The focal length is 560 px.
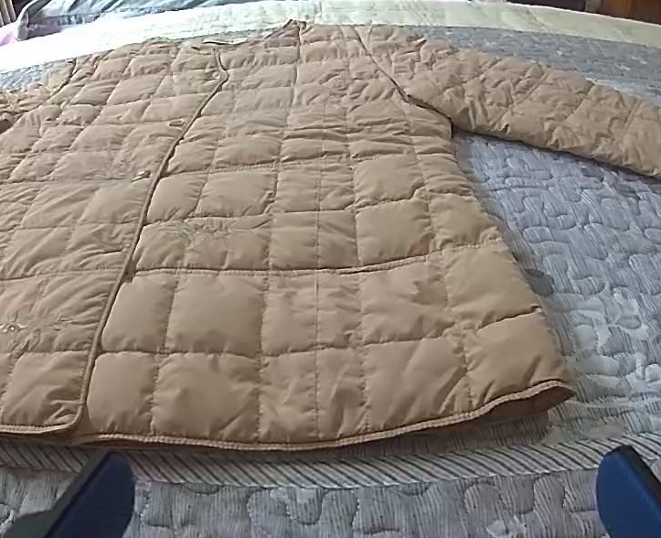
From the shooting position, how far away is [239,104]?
20.63 inches

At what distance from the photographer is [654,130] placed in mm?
471

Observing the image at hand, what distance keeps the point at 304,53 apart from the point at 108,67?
0.248 metres

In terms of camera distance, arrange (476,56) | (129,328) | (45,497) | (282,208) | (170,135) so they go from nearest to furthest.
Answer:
1. (45,497)
2. (129,328)
3. (282,208)
4. (170,135)
5. (476,56)

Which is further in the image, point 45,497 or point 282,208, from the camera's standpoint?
point 282,208

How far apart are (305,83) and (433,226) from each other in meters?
0.273

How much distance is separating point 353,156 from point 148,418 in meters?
0.256

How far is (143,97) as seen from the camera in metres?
0.555

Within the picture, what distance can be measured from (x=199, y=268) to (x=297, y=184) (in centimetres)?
10.4

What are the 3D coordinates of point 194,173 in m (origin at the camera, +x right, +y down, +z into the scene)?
(-0.107, -0.075, 0.428)

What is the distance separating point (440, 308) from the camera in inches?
12.08

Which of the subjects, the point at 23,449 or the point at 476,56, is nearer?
the point at 23,449

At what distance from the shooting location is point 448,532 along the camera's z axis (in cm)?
22.9

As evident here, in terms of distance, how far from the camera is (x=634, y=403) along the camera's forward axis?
0.271m

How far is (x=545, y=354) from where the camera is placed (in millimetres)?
266

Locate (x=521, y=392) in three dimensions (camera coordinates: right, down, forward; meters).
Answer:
(0.093, 0.059, 0.257)

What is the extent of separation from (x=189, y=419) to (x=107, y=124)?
36.1 cm

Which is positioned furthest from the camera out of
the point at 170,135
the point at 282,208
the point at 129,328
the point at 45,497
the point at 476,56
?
the point at 476,56

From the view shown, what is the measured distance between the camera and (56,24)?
114.0 cm

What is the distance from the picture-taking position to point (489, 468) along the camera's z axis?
0.253 m

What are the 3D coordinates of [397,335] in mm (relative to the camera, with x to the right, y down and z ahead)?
(35, 35, 296)

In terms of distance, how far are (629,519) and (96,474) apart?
0.105 m

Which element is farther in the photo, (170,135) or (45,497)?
(170,135)
